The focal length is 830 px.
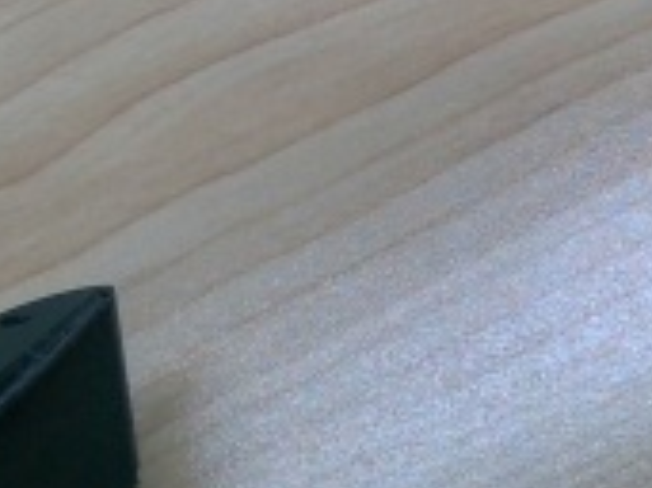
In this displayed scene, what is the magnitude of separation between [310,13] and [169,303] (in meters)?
0.051

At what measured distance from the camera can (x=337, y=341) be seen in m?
0.105

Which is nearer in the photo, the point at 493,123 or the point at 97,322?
the point at 97,322

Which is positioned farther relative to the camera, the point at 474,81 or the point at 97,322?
the point at 474,81

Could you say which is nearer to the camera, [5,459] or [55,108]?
[5,459]

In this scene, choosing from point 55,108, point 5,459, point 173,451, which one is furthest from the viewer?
point 55,108

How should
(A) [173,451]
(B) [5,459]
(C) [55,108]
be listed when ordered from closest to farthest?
(B) [5,459] < (A) [173,451] < (C) [55,108]

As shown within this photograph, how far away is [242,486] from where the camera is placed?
9.8 cm

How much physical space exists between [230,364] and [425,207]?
0.033 meters

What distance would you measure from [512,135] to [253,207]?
0.123 ft

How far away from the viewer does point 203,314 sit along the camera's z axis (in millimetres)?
109

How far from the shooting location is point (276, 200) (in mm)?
116

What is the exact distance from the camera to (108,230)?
0.386ft

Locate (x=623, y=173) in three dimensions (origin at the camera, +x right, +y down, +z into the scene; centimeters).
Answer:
(4.1, -1.0, 11.0)

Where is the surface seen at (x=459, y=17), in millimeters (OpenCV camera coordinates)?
(21, -35, 127)

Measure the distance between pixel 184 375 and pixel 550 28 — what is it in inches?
2.89

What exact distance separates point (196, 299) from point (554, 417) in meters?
0.048

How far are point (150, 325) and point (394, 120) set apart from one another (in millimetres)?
44

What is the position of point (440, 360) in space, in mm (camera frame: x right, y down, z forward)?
(14, 14, 102)

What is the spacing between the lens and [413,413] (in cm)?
9.9

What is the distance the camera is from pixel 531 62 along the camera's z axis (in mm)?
121

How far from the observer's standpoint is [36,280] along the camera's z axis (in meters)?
0.115

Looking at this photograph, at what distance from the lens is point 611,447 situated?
3.66 inches
